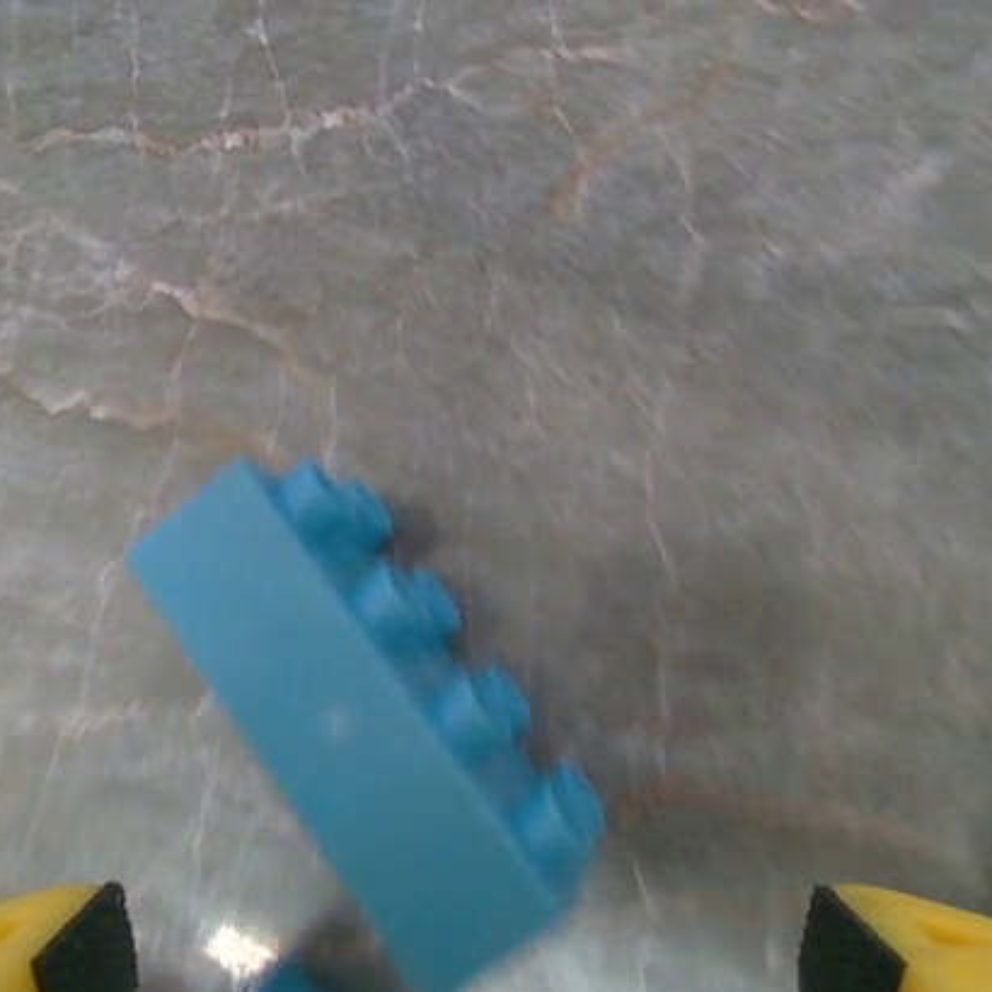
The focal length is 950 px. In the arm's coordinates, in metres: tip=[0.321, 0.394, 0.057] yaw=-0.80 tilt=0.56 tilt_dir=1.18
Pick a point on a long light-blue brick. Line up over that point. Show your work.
Long light-blue brick: at (378, 727)
Where the gripper would land: (485, 903)
Error right in the image ≈ -0.012 m
Error up in the image ≈ 0.018 m
Image right, in the arm's axes = (cos(yaw), sin(yaw)) = (cos(-0.80), sin(-0.80)) = (0.697, -0.717)
Image up, in the arm's axes = (-sin(yaw), cos(yaw)) = (0.717, 0.697)
Move = error right × image right + error up × image up = -0.012 × (0.697, -0.717) + 0.018 × (0.717, 0.697) = (0.005, 0.021) m
Goal = tip + move = (0.321, 0.394) + (0.005, 0.021) = (0.326, 0.415) m
Length of the move = √(0.005² + 0.021²) = 0.022 m
Lined up before the move (within 0.02 m)? 0.022 ≥ 0.02, so no
